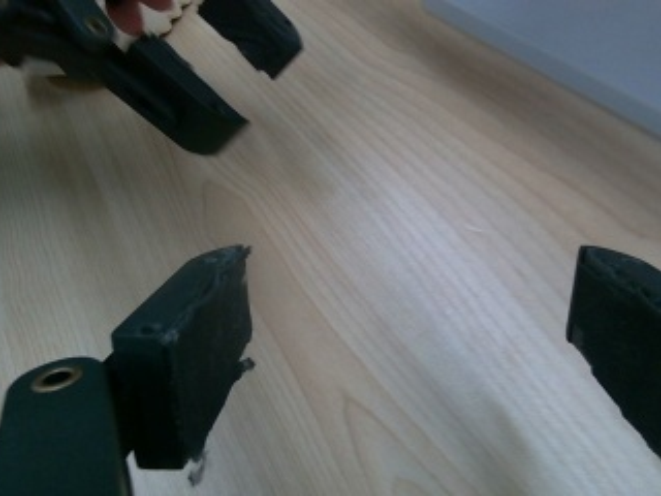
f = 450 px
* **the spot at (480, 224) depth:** 18.2 cm.
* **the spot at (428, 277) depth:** 17.4 cm.
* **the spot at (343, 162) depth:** 21.5 cm.
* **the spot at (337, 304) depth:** 17.7 cm.
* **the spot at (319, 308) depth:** 17.8 cm.
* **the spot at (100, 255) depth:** 21.6 cm.
